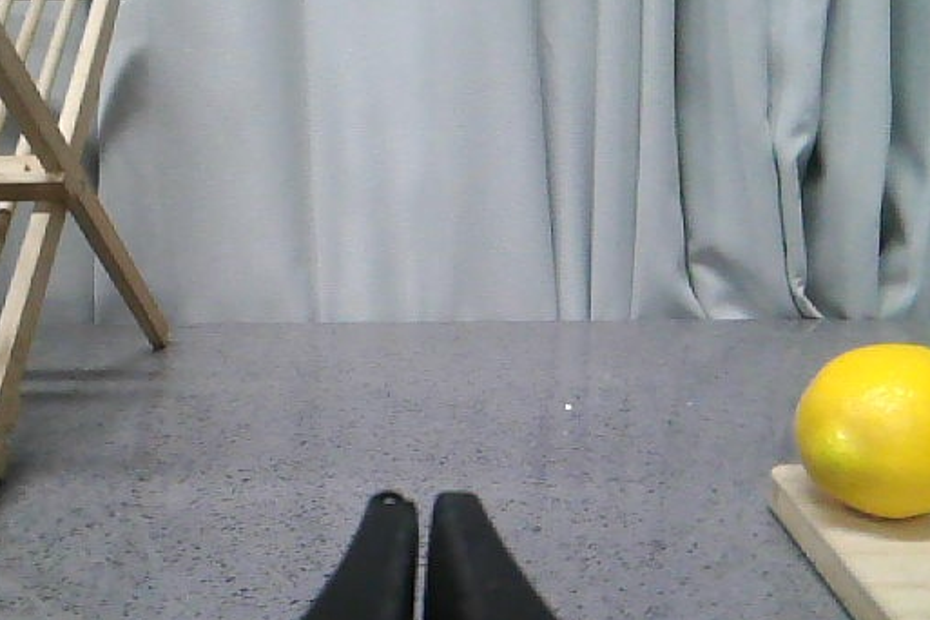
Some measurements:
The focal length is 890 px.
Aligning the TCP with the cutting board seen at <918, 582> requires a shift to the right.
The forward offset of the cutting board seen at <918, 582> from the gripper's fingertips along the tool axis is 0.153m.
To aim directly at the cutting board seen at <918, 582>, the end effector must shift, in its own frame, down.
